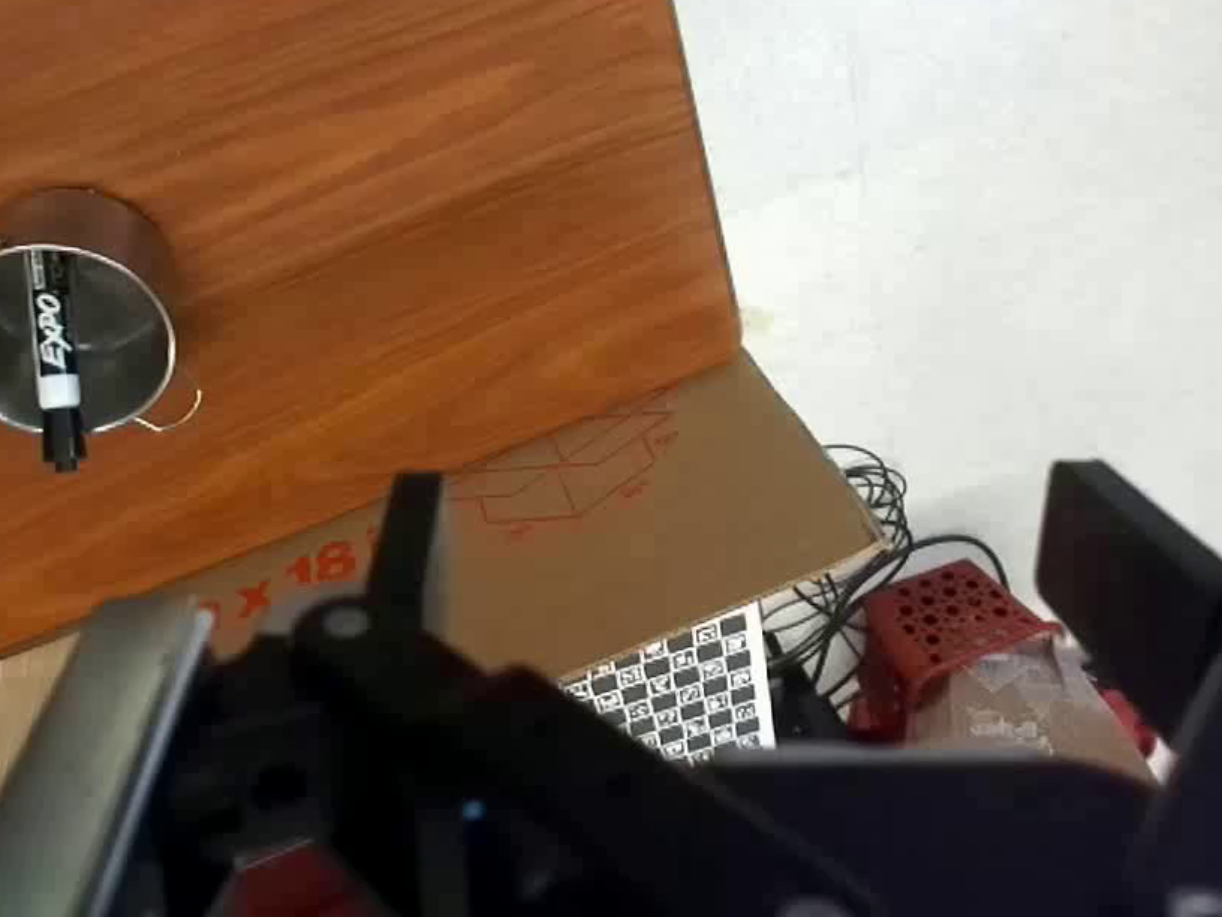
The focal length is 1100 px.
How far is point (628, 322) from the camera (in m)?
0.61
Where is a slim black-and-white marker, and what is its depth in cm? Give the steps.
Location: (50, 262)
Edges: (47, 251), (65, 470)
Size in the image = √((65 - 47)² + (470 - 251)²) = 220 px
True size ≈ 9.4 cm
Depth = focal length × true size / size in the image = 1100 × 9.4 / 220 = 47.0 cm
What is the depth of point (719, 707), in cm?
73.9
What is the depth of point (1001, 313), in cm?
157.3
